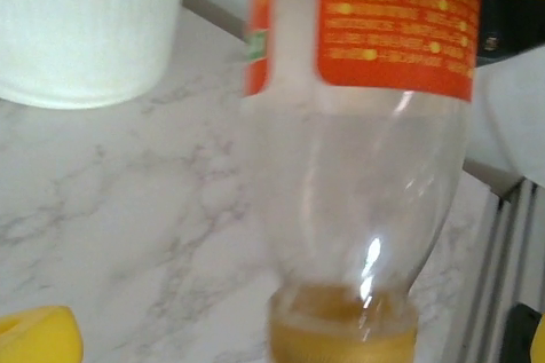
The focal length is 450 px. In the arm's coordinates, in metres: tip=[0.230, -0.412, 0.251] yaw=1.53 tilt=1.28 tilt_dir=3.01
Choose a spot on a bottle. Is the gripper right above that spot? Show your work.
Bottle: pixel (361, 69)
Going straight down, the gripper lands at: (288, 359)
Error right in the image ≈ -0.001 m
Error up in the image ≈ 0.042 m
Image right, in the arm's axes = (cos(yaw), sin(yaw)) = (cos(1.53), sin(1.53)) = (0.041, 0.999)
Image up, in the arm's axes = (-sin(yaw), cos(yaw)) = (-0.999, 0.041)
Move = error right × image right + error up × image up = -0.001 × (0.041, 0.999) + 0.042 × (-0.999, 0.041) = (-0.042, 0.001) m
Goal = tip + move = (0.230, -0.412) + (-0.042, 0.001) = (0.188, -0.411) m
Distance to move = √((-0.042)² + 0.001²) = 0.042 m
Lined up (within 0.02 m)? 0.042 ≥ 0.02, so no
